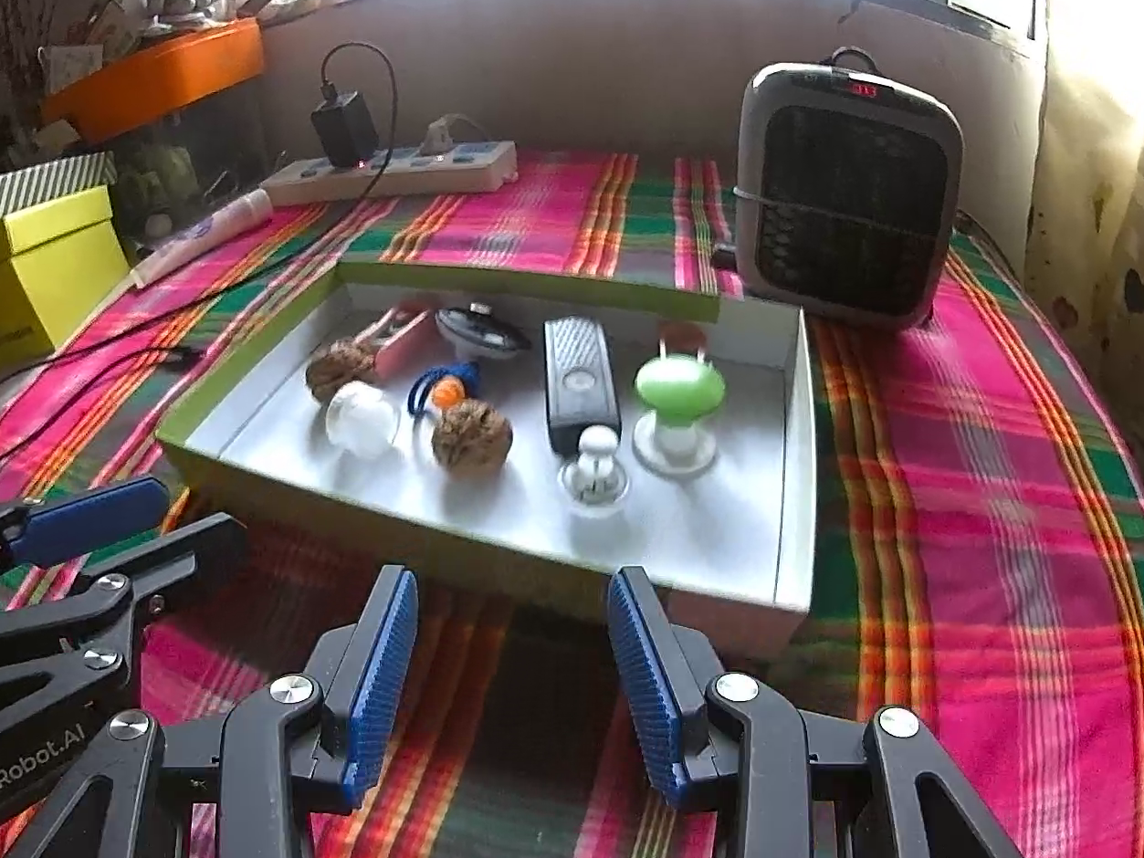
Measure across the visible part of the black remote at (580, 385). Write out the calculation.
Real span: about 2.6 cm
Edges: (546, 390), (614, 382)
Span in the image = sqrt((614 - 546)^2 + (390 - 382)^2) = 68 px
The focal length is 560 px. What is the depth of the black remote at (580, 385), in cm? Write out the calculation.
Depth = focal length * real span / span in the image = 560 * 2.6 / 68 = 21.4 cm
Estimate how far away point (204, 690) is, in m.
0.159
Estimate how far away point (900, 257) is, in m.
0.215
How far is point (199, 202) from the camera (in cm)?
52.5
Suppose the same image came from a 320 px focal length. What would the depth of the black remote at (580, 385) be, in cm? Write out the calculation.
Depth = focal length * real span / span in the image = 320 * 2.6 / 68 = 12.2 cm
